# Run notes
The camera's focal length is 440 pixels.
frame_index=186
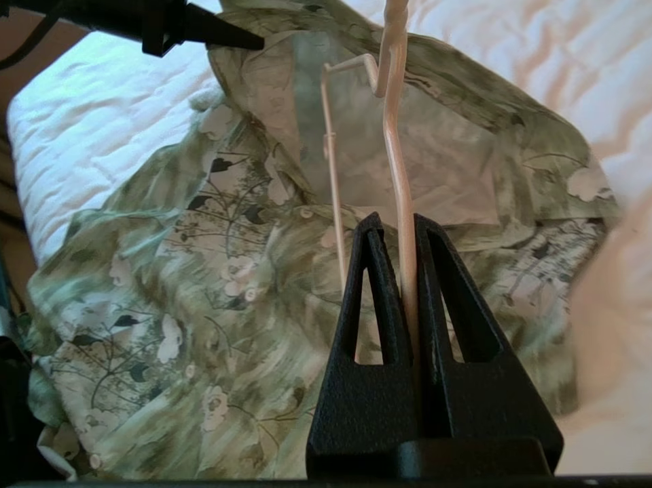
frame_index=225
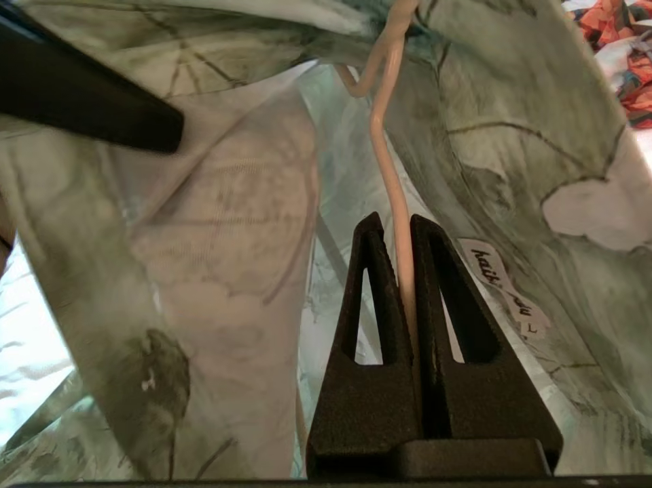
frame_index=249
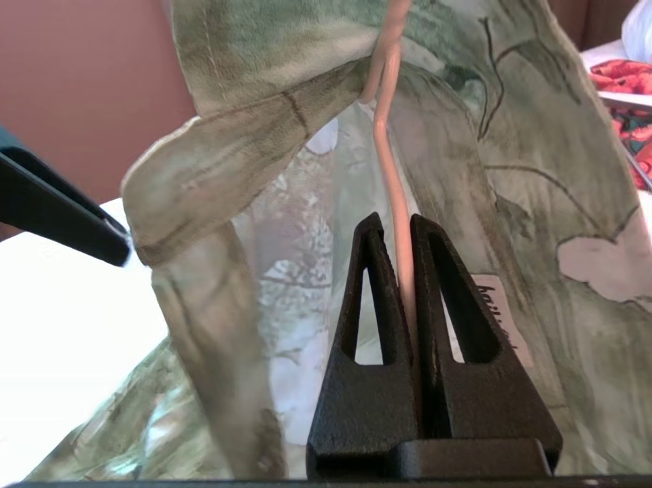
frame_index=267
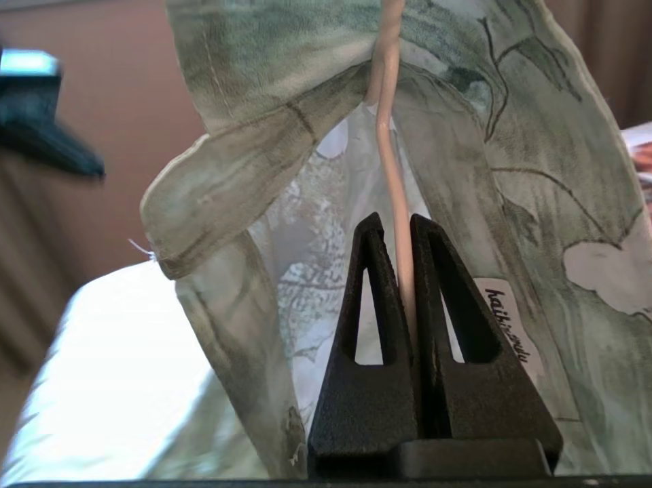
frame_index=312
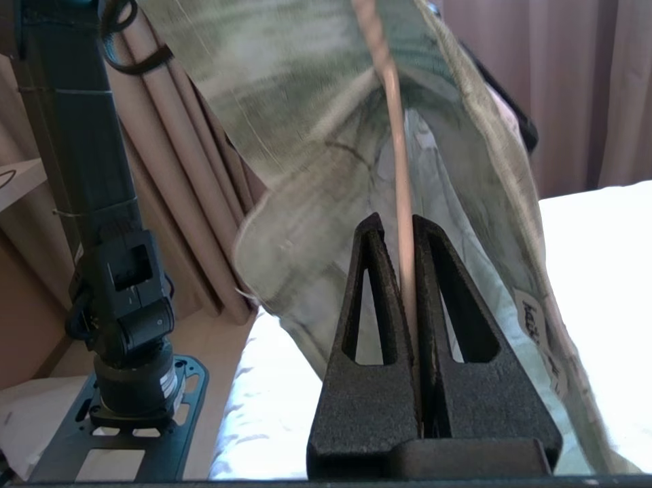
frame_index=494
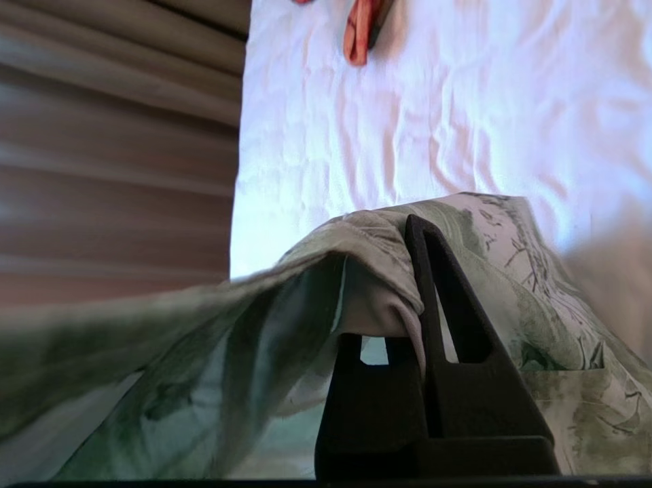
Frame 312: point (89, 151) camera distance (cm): 40.5
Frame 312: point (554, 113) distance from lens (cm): 137.8
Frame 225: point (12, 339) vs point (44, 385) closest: point (44, 385)
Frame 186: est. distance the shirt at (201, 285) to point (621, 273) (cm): 39.0
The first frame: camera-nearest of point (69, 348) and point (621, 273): point (621, 273)
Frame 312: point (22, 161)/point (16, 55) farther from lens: point (22, 161)
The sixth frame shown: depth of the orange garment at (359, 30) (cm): 49.9
